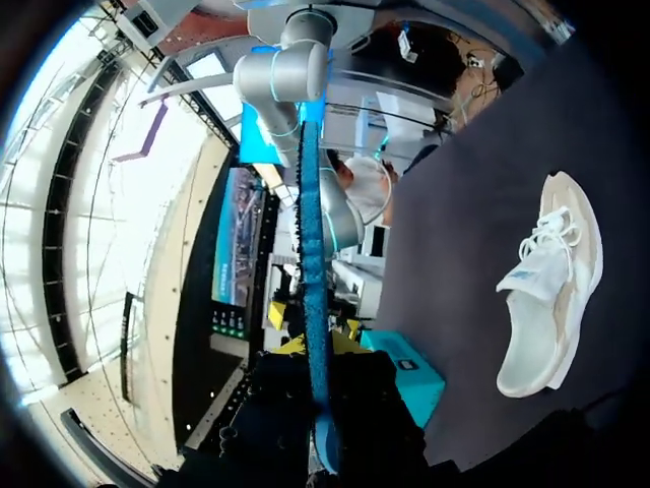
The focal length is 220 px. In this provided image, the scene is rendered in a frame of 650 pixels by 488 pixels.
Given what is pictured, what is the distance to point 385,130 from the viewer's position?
2587 millimetres

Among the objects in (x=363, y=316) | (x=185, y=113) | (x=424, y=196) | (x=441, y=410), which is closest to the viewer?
(x=441, y=410)

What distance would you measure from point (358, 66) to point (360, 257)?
1.753 metres

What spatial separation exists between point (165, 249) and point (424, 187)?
563.2cm

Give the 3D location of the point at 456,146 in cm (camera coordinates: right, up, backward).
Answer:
(36.9, 28.2, -46.2)

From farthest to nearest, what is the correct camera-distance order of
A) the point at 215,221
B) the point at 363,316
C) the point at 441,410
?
the point at 215,221, the point at 363,316, the point at 441,410

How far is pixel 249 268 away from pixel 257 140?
5373 mm

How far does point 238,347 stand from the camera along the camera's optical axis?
628.6cm

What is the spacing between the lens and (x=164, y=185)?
12.651ft

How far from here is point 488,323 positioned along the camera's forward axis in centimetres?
30.7

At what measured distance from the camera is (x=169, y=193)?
13.515 ft

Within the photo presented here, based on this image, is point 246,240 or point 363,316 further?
point 246,240

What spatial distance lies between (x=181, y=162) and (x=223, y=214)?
7.379 feet

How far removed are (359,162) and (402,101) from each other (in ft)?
3.039

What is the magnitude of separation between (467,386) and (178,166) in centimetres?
585.1

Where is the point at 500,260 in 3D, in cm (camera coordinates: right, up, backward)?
(33.7, -2.2, -30.6)

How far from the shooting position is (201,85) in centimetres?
136.5

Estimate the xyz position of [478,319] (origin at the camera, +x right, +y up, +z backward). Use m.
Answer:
(0.318, -0.144, -0.337)

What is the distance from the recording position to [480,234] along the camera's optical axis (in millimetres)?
372

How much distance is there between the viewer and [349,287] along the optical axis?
3395 millimetres

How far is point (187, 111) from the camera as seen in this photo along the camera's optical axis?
3471 mm

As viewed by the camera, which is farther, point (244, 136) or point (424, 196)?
point (244, 136)

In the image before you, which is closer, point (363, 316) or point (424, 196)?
point (424, 196)
